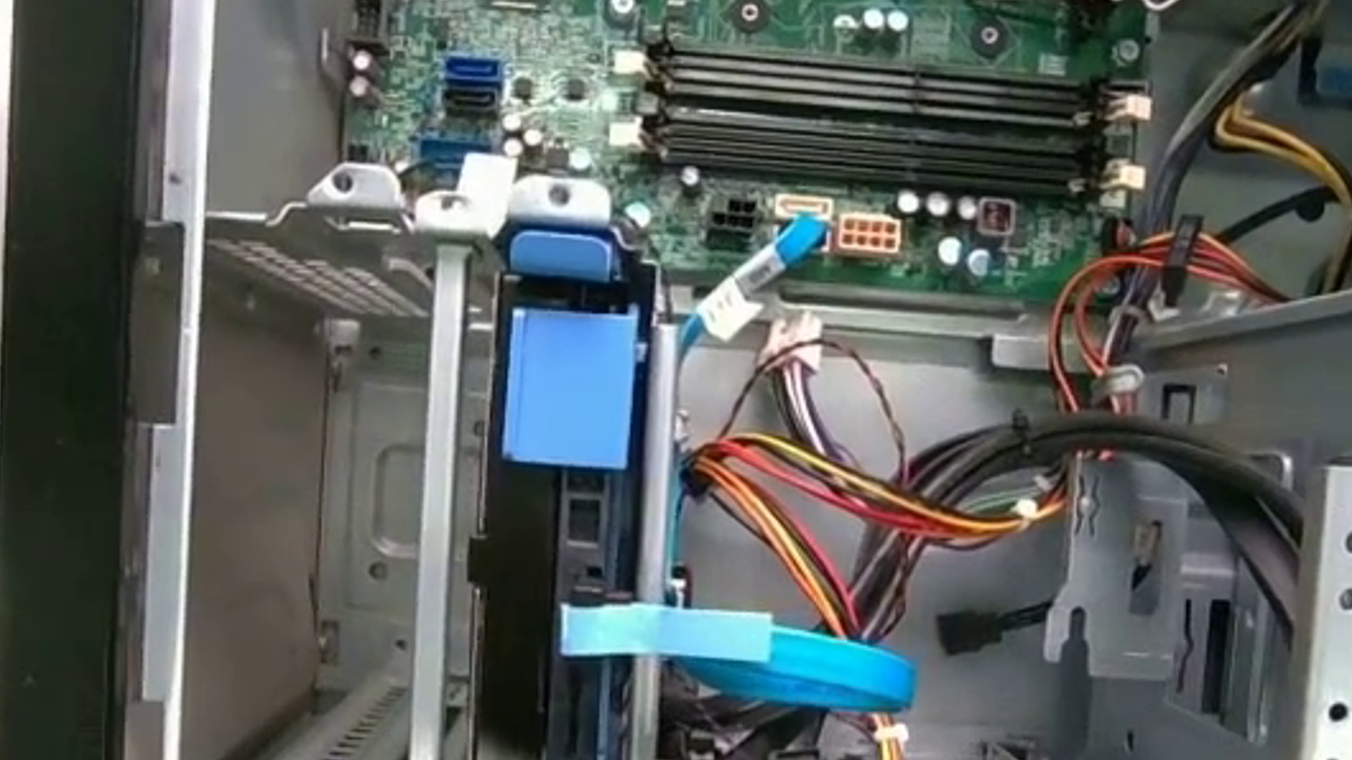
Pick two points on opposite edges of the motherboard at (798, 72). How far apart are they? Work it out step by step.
Real span: about 23.6 cm
Endpoints: (347, 51), (1135, 89)
Apparent span = sqrt((1135 - 347)^2 + (89 - 51)^2) = 789 px
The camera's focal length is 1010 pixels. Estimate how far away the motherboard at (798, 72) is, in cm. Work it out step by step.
Distance from the camera = focal length * real span / apparent span = 1010 * 23.6 / 789 = 30.2 cm
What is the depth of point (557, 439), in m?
0.17
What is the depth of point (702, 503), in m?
0.32
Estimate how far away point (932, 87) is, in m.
0.30
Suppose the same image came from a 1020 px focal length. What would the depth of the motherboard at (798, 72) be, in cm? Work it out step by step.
Distance from the camera = focal length * real span / apparent span = 1020 * 23.6 / 789 = 30.5 cm
